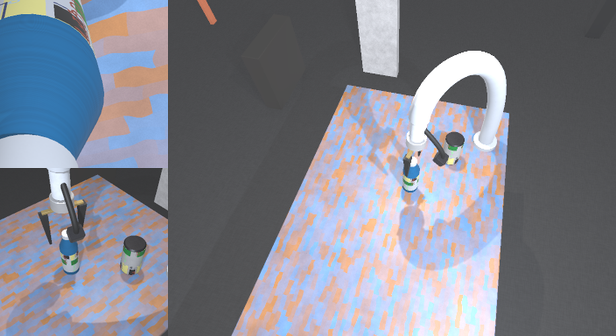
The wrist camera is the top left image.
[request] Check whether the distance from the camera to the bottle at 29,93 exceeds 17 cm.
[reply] no
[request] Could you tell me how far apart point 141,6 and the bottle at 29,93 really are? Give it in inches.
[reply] Estimated: 6.1 in.
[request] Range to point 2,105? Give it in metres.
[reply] 0.112 m or so.
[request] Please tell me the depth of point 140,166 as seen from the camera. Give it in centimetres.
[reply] That's 32.4 cm.
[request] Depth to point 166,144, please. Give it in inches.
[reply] Its depth is about 12.4 in.
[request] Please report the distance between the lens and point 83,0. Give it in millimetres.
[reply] Point 83,0 sits about 244 mm away.
